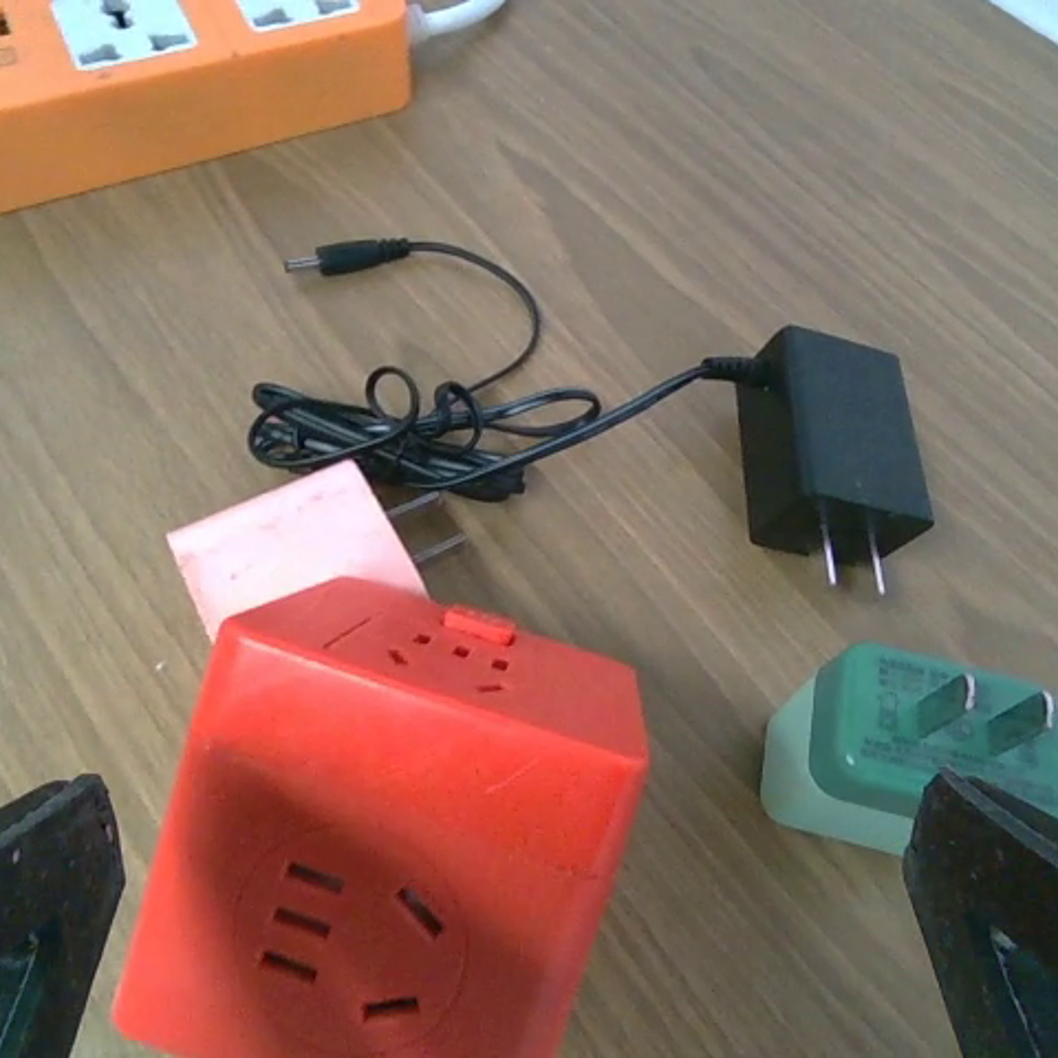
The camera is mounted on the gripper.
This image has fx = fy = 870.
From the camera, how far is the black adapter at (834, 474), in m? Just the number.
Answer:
0.189
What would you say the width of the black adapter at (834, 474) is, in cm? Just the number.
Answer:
3.9
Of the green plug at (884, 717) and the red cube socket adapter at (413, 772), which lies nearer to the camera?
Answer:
red cube socket adapter
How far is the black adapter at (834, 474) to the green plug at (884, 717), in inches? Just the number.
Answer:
2.4
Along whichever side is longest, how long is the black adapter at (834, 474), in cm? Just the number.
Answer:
5.6
